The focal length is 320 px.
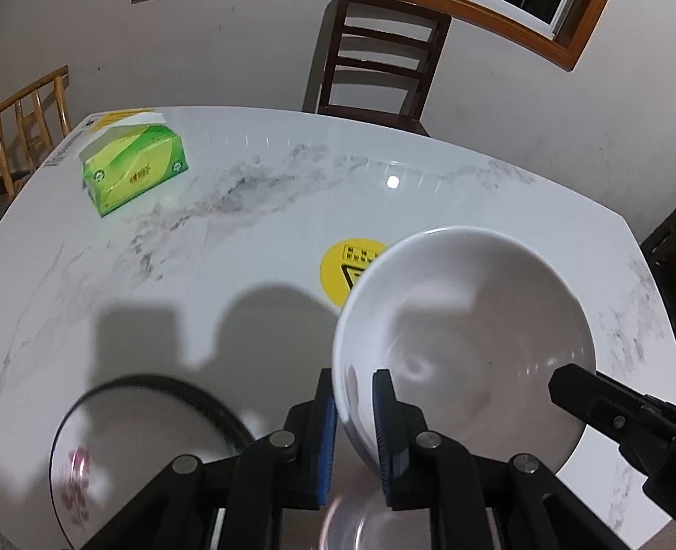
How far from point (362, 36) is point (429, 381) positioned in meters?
0.98

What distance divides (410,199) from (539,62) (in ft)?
3.13

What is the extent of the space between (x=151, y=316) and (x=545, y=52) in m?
1.28

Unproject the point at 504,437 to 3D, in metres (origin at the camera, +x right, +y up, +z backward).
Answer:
(0.082, -0.080, -0.128)

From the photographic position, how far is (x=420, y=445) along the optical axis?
2.74 inches

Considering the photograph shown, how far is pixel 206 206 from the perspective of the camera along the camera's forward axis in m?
0.35

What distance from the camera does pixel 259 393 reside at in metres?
0.25

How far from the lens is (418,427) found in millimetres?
80

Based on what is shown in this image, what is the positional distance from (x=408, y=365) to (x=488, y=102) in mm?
1146

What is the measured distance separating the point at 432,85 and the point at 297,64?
0.46 m

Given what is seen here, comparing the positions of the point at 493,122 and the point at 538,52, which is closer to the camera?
the point at 538,52

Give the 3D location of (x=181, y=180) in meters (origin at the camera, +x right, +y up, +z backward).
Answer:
(-0.207, 0.125, -0.371)

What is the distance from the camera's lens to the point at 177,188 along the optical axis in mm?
363

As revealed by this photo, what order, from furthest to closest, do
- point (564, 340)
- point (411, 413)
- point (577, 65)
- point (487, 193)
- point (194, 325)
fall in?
1. point (577, 65)
2. point (487, 193)
3. point (194, 325)
4. point (564, 340)
5. point (411, 413)

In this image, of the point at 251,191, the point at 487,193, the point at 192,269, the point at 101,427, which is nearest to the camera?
the point at 101,427

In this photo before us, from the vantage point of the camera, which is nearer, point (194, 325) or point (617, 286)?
point (194, 325)

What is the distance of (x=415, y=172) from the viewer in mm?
450

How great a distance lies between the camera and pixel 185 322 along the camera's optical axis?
10.61 inches

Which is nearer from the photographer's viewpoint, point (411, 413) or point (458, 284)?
point (411, 413)

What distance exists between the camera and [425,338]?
0.16 meters

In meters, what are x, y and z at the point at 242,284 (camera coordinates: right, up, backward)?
(-0.093, -0.009, -0.301)

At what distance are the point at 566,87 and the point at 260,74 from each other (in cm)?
111.0

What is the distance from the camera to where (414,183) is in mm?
435
